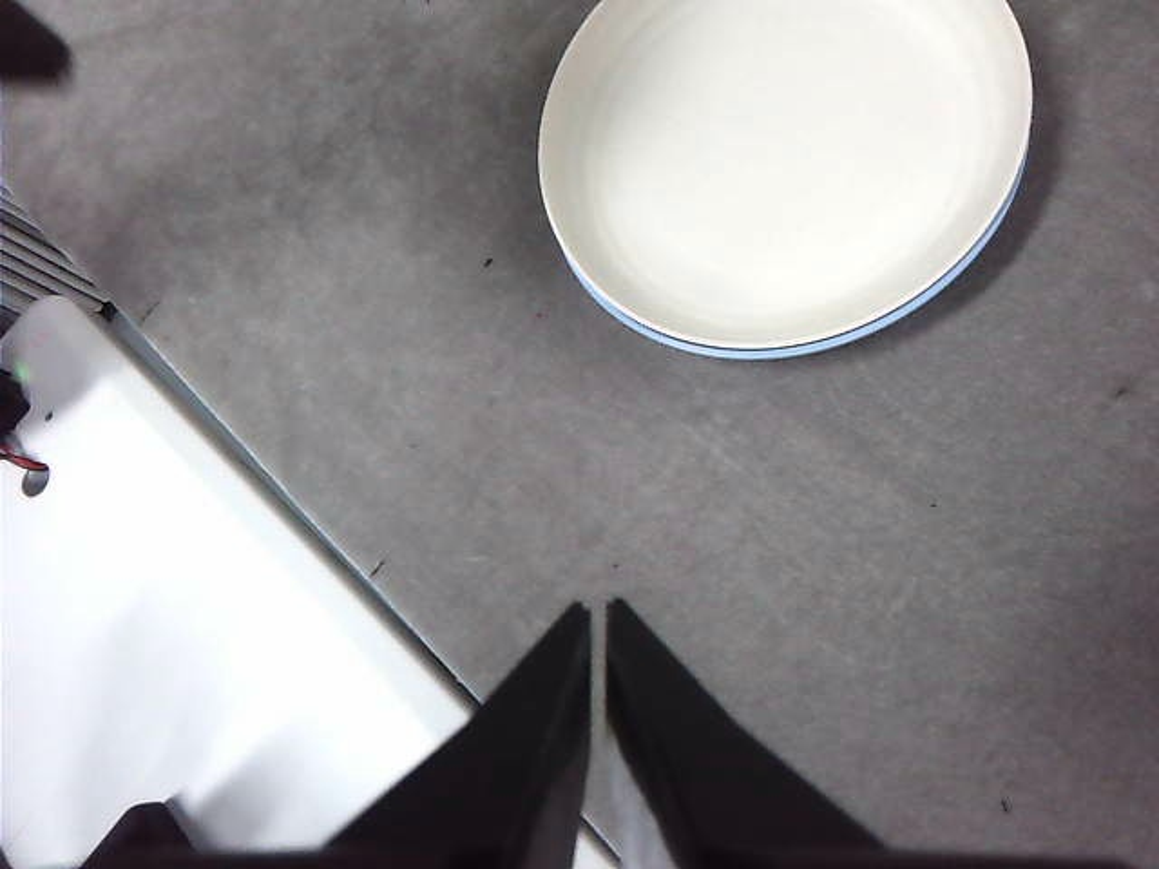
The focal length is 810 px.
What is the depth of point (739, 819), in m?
0.07
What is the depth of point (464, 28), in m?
0.46
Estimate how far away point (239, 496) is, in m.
0.41
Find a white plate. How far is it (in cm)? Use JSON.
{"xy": [770, 172], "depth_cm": 36.3}
